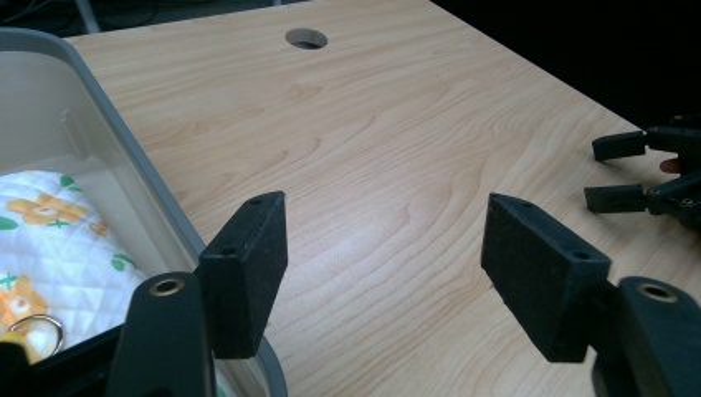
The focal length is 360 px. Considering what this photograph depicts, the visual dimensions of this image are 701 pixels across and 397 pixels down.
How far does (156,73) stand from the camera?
330 millimetres

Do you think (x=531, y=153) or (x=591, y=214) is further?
(x=531, y=153)

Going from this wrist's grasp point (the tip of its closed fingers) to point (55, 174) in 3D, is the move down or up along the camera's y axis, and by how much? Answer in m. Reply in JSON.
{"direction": "up", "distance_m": 0.021}

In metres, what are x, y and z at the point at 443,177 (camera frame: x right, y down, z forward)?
(0.079, -0.018, 0.305)

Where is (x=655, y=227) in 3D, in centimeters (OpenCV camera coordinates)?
(26.7, 2.5, 31.2)

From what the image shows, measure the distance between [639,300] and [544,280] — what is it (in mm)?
17

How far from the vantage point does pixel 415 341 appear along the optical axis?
0.21 meters

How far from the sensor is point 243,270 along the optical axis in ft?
0.23

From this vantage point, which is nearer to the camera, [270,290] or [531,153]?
[270,290]

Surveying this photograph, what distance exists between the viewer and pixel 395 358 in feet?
0.67

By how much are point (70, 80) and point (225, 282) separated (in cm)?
21.2

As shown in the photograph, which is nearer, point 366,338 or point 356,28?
point 366,338

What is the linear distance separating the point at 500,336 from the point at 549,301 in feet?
0.56

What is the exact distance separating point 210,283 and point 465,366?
186 mm

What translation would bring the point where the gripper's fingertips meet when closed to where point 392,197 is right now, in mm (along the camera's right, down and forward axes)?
(23, -8, 169)

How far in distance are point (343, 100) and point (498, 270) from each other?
0.29 meters

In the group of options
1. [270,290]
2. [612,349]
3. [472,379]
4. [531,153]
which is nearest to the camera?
[612,349]

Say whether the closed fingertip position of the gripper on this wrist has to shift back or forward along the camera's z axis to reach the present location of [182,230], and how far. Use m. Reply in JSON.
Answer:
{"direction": "forward", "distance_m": 0.021}

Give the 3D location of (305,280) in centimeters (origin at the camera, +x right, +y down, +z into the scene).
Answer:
(-2.9, 5.1, 22.6)

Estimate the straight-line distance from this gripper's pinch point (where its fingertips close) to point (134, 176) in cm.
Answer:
12.9

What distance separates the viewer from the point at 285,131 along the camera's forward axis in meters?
0.31

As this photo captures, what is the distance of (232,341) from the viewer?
0.07 metres

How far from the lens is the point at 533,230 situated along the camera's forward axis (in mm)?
80

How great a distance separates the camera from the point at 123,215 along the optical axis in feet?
0.75

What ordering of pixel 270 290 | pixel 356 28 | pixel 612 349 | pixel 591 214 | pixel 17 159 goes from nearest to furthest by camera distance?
pixel 612 349 → pixel 270 290 → pixel 17 159 → pixel 591 214 → pixel 356 28

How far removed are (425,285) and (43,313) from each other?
0.20m

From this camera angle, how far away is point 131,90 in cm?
31.1
